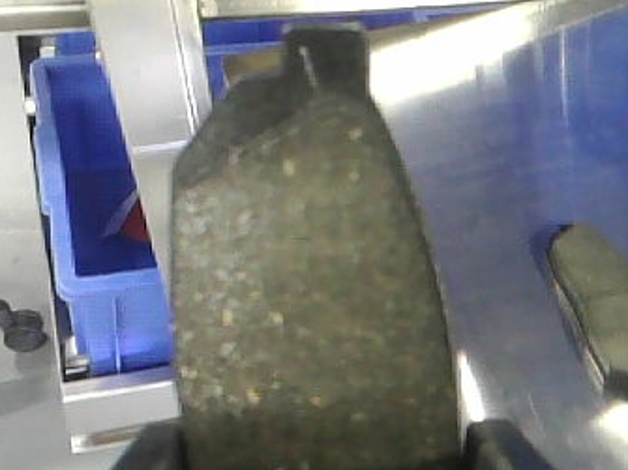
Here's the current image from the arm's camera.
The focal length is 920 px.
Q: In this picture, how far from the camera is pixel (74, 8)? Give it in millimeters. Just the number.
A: 609
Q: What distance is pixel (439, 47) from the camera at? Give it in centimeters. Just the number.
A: 61.1
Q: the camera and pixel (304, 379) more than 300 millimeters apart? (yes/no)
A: no
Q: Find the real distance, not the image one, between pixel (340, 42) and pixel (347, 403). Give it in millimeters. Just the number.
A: 45
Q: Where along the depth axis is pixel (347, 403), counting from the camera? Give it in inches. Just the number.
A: 4.2
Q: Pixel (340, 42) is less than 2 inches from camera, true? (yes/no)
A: no
